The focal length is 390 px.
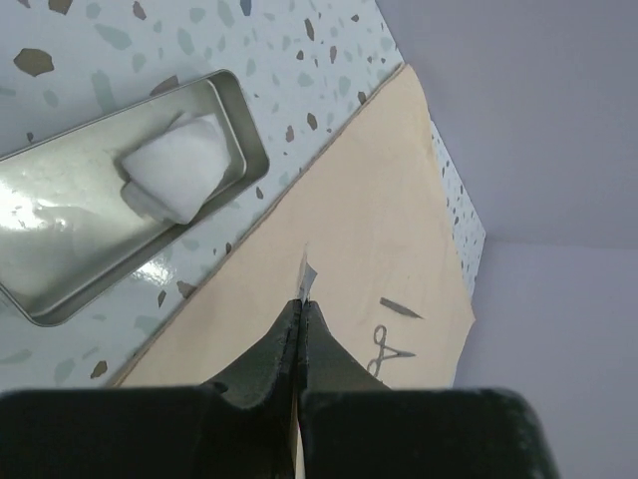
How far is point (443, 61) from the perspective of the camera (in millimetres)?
543

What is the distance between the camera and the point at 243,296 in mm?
346

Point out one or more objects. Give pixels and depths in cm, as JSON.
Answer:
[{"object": "tray", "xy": [249, 125], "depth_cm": 31.2}]

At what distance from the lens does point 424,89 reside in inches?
23.67

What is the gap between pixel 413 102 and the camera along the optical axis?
564 mm

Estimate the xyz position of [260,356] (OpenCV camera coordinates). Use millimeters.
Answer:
(-15, 27, 93)

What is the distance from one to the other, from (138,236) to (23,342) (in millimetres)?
89

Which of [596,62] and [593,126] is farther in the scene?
[593,126]

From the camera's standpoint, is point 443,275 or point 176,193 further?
point 443,275

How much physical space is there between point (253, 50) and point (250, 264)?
7.45 inches

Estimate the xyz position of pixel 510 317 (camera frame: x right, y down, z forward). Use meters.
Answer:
(0.423, 0.171, 0.881)

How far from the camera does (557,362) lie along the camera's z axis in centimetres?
79.6

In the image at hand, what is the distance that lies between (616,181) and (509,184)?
0.555ft

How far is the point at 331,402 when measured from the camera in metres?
0.033

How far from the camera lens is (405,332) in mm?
618

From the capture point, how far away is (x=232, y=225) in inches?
13.18

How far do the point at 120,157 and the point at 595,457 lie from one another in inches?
35.14

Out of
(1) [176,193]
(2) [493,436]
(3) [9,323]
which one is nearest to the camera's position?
(2) [493,436]
